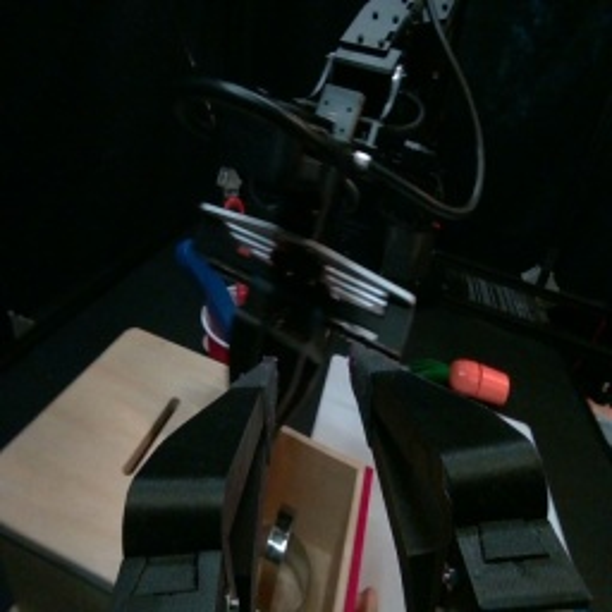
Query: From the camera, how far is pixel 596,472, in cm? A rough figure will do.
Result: The camera sees pixel 596,472 at a depth of 47 cm.
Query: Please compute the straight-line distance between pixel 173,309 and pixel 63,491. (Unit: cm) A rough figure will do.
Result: The straight-line distance between pixel 173,309 and pixel 63,491 is 35 cm.
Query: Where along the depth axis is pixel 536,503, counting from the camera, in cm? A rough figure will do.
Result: Relative to the camera, pixel 536,503 sits at a depth of 7 cm.
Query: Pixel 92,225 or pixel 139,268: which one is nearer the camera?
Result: Comparing pixel 92,225 with pixel 139,268, the nearer to the camera is pixel 92,225.
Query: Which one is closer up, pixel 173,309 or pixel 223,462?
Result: Of pixel 173,309 and pixel 223,462, nearest the camera position is pixel 223,462.
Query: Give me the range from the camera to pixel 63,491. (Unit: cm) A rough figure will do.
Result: From the lens, pixel 63,491 is about 20 cm away.
